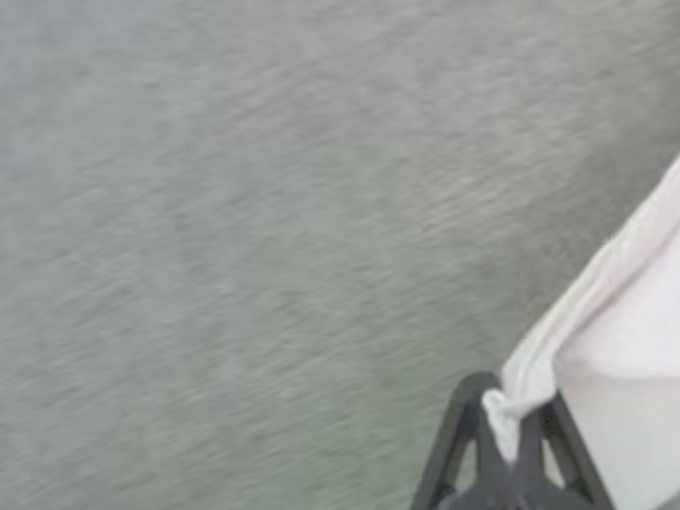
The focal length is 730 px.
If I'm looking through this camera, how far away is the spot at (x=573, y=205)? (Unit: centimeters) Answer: Maybe 15.0 cm.
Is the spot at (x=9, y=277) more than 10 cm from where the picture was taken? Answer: Yes
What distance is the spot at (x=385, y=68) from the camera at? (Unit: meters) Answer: 0.168 m or so.
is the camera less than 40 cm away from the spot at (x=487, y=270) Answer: Yes
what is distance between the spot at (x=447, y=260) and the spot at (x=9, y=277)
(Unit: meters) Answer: Around 0.101 m.
